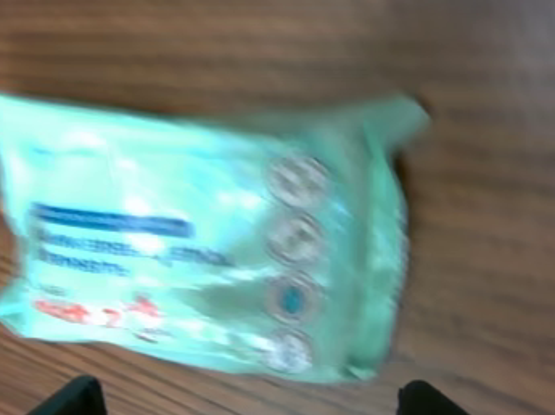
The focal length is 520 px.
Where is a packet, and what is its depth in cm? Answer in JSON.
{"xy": [208, 230], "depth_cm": 13.3}
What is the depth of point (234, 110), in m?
0.149
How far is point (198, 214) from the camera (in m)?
0.133
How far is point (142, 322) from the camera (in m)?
0.142
